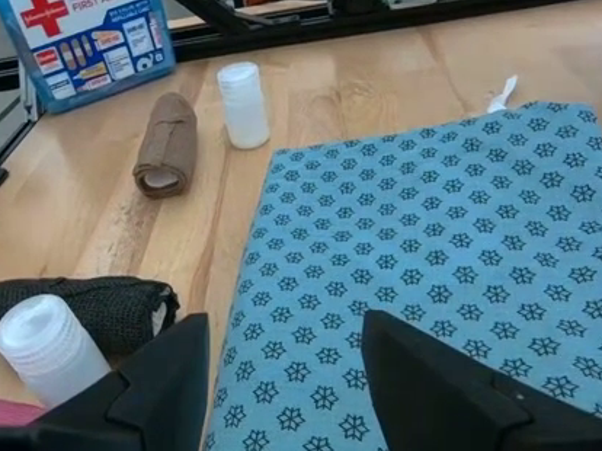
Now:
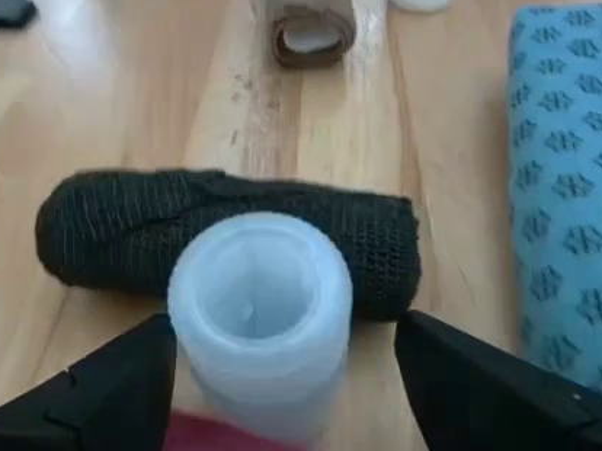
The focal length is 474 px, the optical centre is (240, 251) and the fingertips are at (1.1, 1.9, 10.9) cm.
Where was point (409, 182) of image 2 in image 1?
[203, 265]
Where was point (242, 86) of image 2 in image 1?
[123, 213]
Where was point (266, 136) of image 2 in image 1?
[130, 244]
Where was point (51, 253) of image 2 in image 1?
out of view
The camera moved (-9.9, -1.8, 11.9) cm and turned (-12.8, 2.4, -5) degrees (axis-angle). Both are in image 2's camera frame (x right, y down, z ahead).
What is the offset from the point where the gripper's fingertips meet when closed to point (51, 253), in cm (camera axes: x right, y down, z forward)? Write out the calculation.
Match in image 1: out of view, so can't triangulate
Estimated depth ~ 11.8 cm
Right of the camera = (x - centre x) * depth / focal length = (51 - 240) * 11.8 / 474 = -4.7 cm
Down from the camera = (y - centre y) * depth / focal length = (253 - 251) * 11.8 / 474 = 0.0 cm
Offset = (right, down, depth) - fingertips = (-4.7, 0.0, 11.8) - (1.1, 1.9, 10.9) = (-5.8, -1.9, 0.9) cm
Would closing now pinch that exact spot? no
